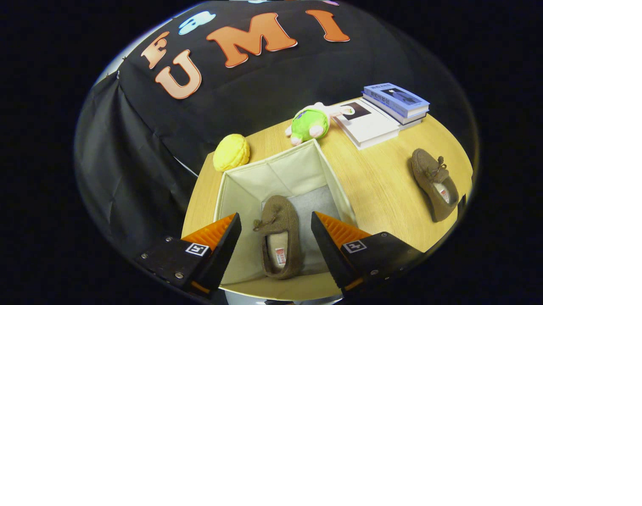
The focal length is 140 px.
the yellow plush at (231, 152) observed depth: 0.507 metres
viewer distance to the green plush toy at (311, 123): 0.385 metres
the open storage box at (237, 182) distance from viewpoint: 0.295 metres
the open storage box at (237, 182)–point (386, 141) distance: 0.447 metres
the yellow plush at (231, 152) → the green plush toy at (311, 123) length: 0.313 metres
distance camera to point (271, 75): 0.551 metres
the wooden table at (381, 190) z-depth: 0.247 metres
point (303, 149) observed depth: 0.236 metres
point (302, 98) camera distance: 0.641 metres
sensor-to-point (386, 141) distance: 0.326 metres
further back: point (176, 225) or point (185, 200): Point (185, 200)
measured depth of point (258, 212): 0.322 metres
